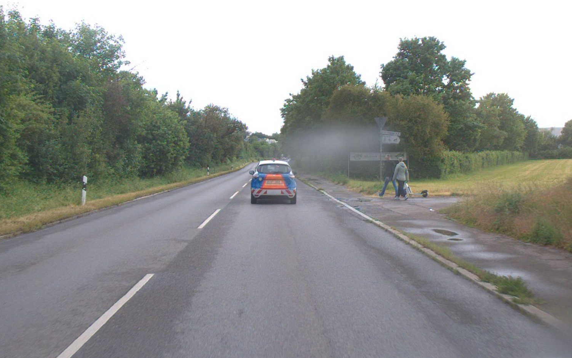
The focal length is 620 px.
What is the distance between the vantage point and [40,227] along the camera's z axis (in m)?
15.7

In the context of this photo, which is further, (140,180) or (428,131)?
(428,131)

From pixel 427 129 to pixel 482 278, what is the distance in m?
43.3

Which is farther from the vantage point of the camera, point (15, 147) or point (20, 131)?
point (20, 131)

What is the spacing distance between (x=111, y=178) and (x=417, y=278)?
30730mm

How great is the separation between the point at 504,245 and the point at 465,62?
61.9 metres

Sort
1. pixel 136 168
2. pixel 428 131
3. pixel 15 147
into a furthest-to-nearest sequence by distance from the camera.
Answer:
pixel 428 131
pixel 136 168
pixel 15 147

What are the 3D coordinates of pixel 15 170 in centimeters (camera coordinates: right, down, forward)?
(-1051, -30, 2396)

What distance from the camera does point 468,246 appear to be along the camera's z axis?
11.1 metres

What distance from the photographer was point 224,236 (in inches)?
496

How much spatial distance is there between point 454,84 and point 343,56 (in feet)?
52.3

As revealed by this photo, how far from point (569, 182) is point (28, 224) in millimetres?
12919

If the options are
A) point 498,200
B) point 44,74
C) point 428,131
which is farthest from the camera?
point 428,131

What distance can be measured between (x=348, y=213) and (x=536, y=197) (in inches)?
242

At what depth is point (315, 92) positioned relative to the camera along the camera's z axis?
258 ft

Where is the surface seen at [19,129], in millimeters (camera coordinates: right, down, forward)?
(-10507, -1873, 24307)

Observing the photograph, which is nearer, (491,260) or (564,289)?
(564,289)

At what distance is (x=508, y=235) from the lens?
39.8 ft

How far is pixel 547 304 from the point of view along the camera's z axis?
21.7 feet

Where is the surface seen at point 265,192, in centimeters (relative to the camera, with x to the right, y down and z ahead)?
(-70, 47, 2182)

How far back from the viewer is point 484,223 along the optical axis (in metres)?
13.9

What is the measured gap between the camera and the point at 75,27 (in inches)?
1586

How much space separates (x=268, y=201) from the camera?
2329cm
